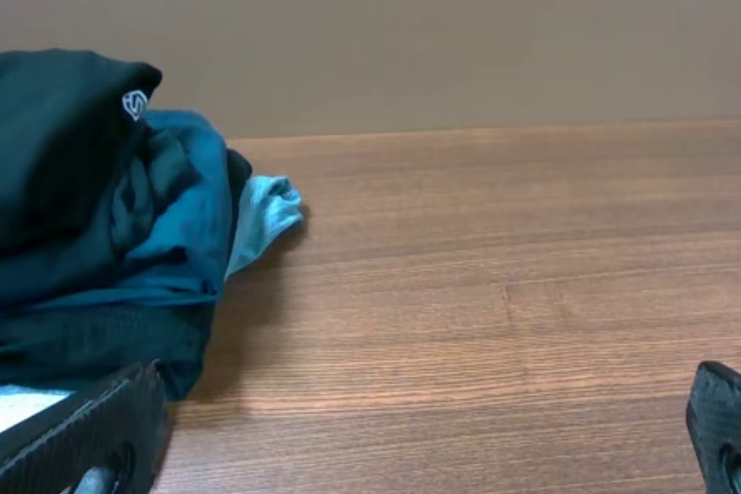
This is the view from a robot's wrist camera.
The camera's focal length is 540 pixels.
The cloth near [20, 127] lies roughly 11.5 inches from the fingertips.
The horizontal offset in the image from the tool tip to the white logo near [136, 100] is 8.1 inches to the left.
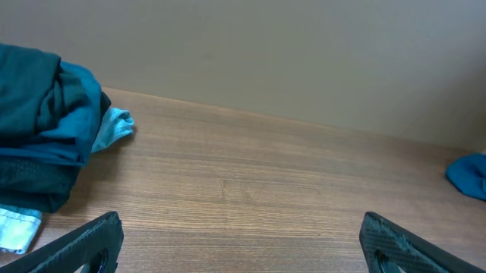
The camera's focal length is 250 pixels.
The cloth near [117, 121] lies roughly 14.3 inches from the fingertips.
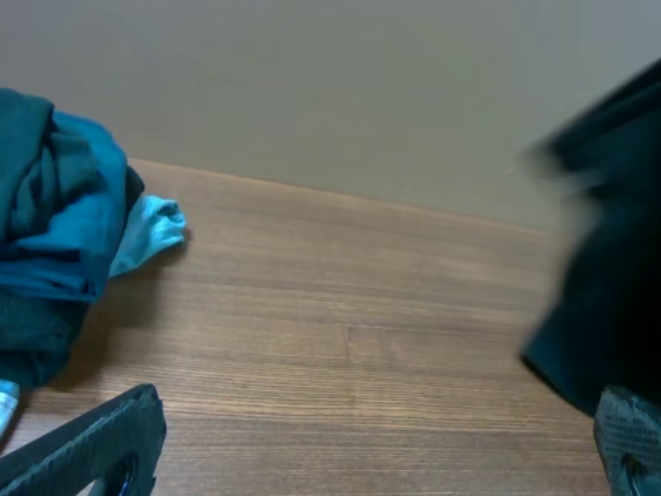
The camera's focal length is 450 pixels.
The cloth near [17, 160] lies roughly 11.9 inches from the fingertips.
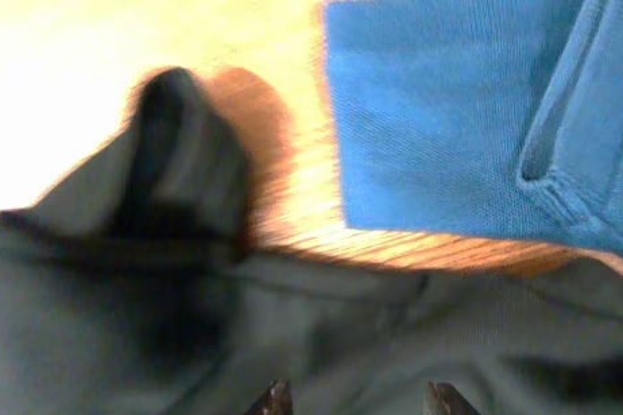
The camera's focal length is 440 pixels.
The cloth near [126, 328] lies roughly 3.7 inches from the fingertips.
